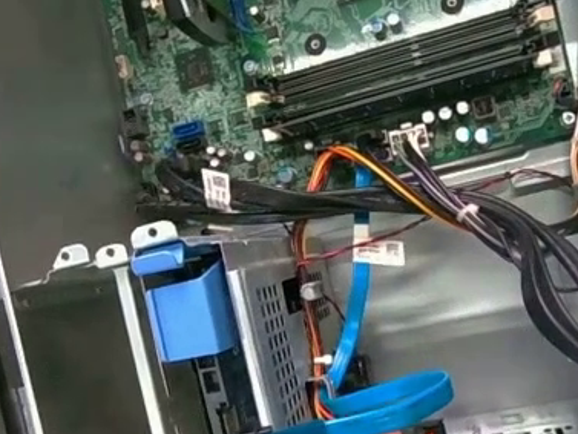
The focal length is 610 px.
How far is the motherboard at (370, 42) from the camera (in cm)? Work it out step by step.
Actual span ≈ 25.0 cm
Edge pixels: (114, 42), (558, 42)
Apparent span = 558 − 114 = 444 px
Depth = focal length × actual span ÷ apparent span = 610 × 25.0 ÷ 444 = 34.3 cm
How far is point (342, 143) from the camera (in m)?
0.328
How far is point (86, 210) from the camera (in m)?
0.300
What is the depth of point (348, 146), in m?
0.300
